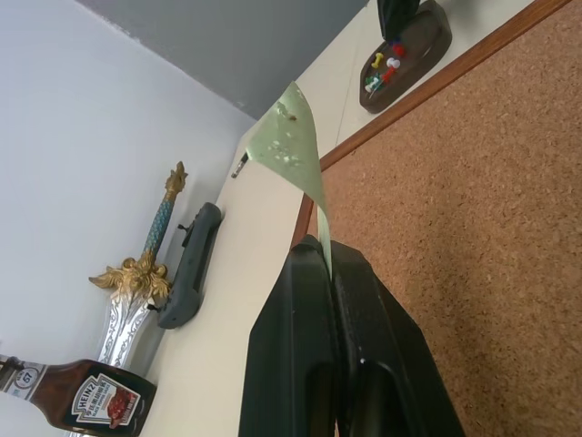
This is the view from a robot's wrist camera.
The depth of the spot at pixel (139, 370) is 0.535 metres.
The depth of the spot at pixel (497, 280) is 0.136 metres.
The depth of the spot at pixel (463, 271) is 0.151 metres.
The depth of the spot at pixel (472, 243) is 0.154 metres.
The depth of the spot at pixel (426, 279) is 0.166 metres.
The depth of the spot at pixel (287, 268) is 0.077 metres.
